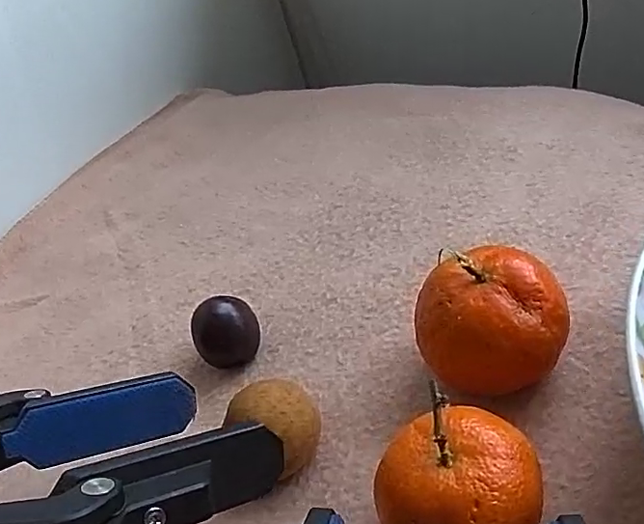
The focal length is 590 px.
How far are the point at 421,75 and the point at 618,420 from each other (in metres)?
0.40

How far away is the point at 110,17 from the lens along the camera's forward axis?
38.4cm

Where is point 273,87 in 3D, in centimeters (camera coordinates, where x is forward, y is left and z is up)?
(53.5, 4.9, 16.2)

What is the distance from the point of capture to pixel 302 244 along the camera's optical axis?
9.46 inches

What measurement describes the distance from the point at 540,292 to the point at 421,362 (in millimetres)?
45

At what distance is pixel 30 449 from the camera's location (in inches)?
5.45

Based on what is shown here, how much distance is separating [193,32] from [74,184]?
160 mm

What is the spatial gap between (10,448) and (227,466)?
63 mm

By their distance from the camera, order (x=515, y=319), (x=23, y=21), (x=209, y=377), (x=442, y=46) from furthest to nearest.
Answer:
(x=442, y=46) > (x=23, y=21) > (x=209, y=377) > (x=515, y=319)

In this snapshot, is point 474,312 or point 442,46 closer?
point 474,312

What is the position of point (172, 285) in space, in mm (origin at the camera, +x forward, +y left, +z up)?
(247, 64, -8)

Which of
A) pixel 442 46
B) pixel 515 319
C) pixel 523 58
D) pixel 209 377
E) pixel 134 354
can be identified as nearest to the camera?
pixel 515 319

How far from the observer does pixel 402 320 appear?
18.6cm

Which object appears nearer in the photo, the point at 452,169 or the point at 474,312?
the point at 474,312

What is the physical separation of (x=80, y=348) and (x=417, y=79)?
363mm

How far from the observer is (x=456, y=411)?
122 millimetres

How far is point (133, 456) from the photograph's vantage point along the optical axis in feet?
0.38

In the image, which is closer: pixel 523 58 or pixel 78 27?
pixel 78 27

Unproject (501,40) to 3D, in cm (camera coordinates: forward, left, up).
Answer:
(41.9, -12.8, 17.4)

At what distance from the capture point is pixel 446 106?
29.5 centimetres

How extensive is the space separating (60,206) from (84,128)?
62 mm

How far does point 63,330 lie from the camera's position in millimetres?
253

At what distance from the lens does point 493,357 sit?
0.459 ft
